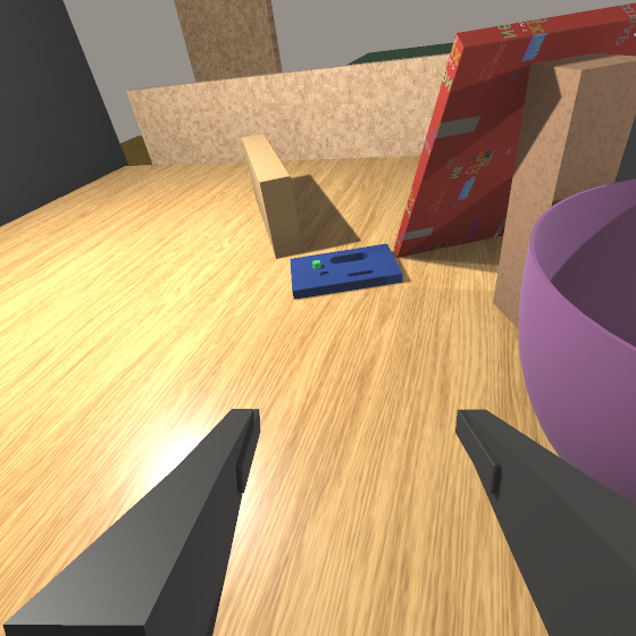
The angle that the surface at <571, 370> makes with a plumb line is 2°.
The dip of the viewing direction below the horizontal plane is 37°.
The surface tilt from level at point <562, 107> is 90°.
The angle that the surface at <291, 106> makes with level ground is 90°.
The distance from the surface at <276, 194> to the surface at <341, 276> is 4.6 inches.
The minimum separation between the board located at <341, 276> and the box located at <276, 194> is 1.0 inches.
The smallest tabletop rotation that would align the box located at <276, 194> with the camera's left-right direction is 77°.
